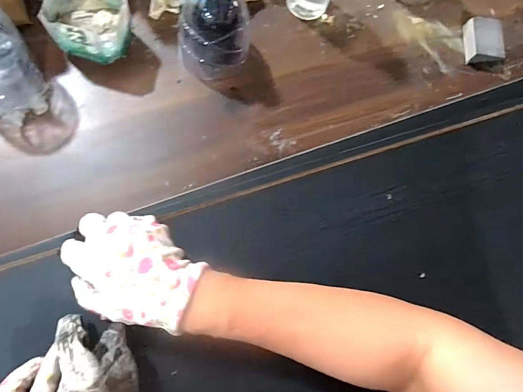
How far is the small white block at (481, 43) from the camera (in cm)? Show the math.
Edge pixels: (482, 16), (482, 64)
Real size ≈ 7.6 cm
Size in pixels = 64 - 16 = 48 px
Focal length ≈ 340 px
Distance from the camera = focal length × real size / size in pixels = 340 × 7.6 / 48 = 53.8 cm
